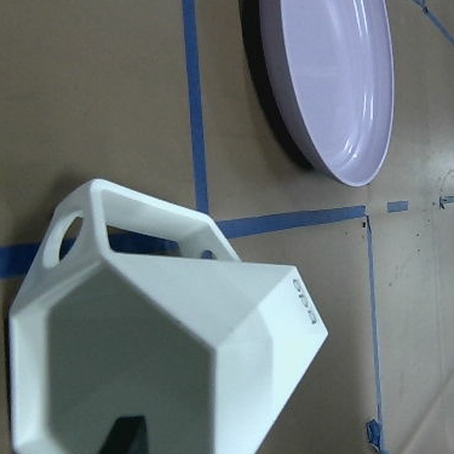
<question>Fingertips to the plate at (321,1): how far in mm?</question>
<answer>319</answer>
